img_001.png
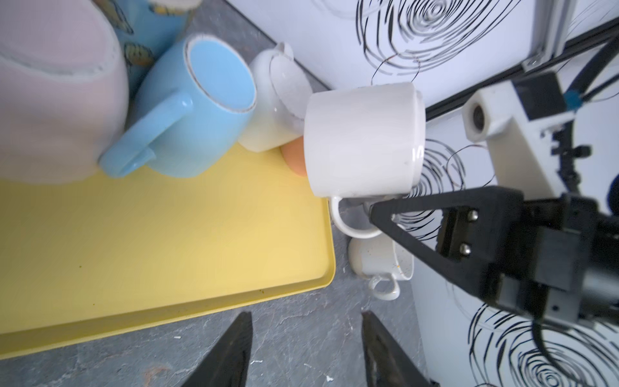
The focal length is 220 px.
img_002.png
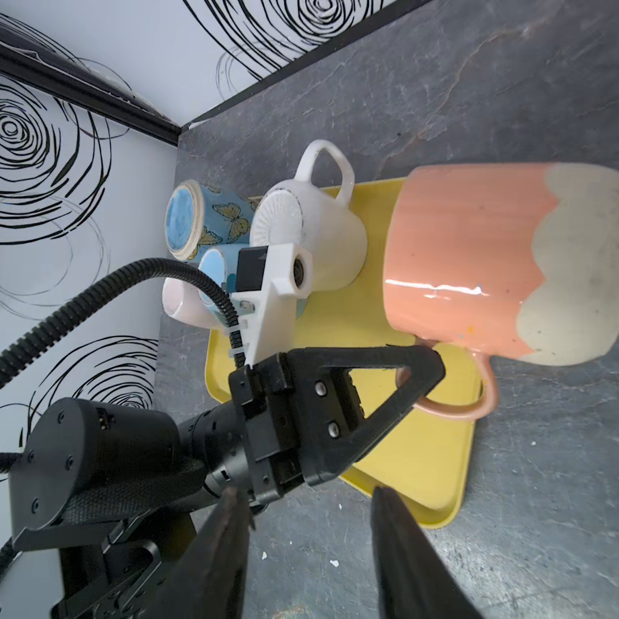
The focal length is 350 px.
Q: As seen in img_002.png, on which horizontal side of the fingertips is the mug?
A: right
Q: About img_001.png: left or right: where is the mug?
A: left
